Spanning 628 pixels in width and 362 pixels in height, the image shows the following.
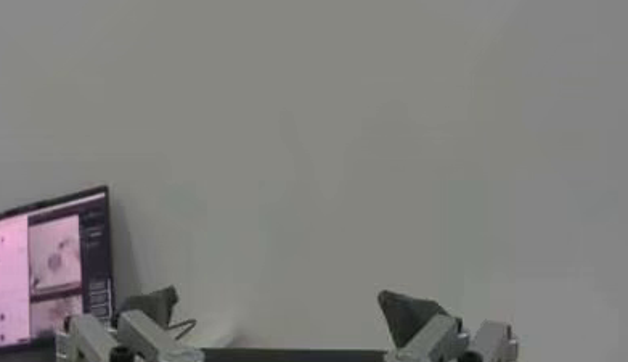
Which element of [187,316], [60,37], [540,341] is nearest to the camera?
[540,341]

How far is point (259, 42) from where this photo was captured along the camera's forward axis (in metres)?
0.799

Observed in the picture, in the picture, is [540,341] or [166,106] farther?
[166,106]

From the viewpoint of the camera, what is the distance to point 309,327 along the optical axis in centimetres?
78.0

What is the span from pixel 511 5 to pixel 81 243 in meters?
0.733

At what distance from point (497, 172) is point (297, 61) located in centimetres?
31.7

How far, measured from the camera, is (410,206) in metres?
0.741

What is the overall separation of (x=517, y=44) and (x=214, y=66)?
1.425ft

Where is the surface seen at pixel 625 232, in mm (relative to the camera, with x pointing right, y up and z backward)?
(373, -61, -675)

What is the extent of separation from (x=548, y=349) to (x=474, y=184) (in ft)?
0.737

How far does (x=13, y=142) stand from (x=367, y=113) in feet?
2.148

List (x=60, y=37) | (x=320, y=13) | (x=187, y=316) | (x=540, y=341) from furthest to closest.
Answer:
(x=60, y=37) → (x=187, y=316) → (x=320, y=13) → (x=540, y=341)

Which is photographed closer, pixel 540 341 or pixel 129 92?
pixel 540 341

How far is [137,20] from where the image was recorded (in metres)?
0.856

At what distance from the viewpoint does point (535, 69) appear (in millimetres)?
697

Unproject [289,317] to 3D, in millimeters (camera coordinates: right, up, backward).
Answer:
(-38, -202, -787)

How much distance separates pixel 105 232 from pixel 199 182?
17.8cm

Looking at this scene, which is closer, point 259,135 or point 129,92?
point 259,135

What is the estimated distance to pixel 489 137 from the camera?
0.713m

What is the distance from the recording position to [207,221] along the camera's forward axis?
2.701 feet

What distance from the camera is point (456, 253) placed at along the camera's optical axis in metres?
0.725

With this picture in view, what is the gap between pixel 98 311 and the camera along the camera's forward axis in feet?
2.657

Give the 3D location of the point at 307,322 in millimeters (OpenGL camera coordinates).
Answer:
(-11, -206, -781)
